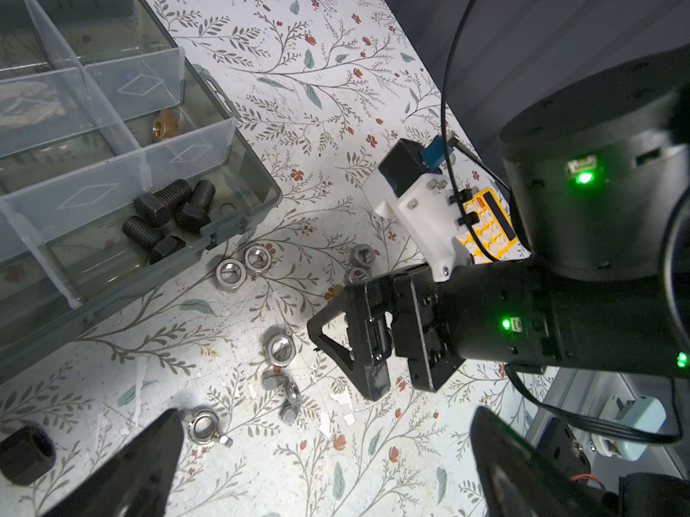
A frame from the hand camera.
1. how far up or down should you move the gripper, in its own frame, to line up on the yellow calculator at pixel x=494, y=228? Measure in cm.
6.2cm down.
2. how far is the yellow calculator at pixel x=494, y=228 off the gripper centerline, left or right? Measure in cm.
24.2cm to the right.
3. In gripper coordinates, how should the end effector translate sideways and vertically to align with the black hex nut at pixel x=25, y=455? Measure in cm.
15.6cm to the left / 6.6cm down.
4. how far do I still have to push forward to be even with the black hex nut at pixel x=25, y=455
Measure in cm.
About 3.3cm.
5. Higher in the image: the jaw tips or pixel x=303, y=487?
The jaw tips.
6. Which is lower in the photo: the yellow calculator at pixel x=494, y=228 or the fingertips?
The fingertips.
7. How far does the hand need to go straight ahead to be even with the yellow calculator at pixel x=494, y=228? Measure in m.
About 0.321m.
